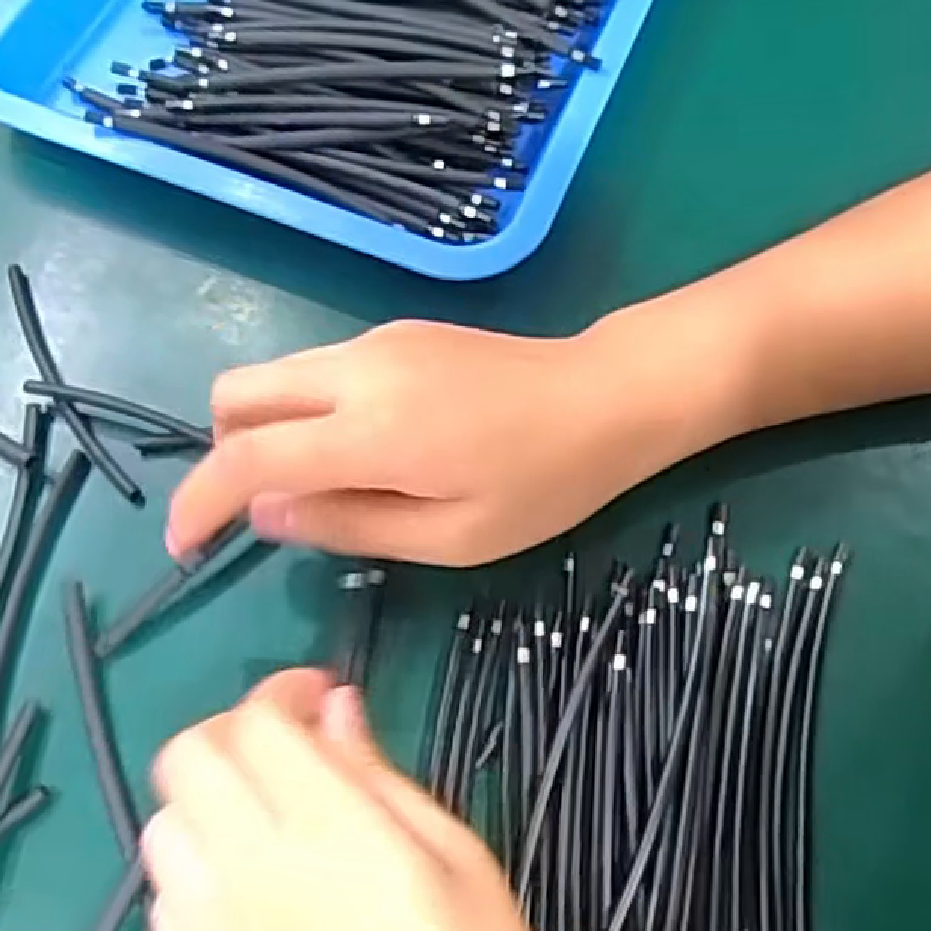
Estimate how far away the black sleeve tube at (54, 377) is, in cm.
37.7
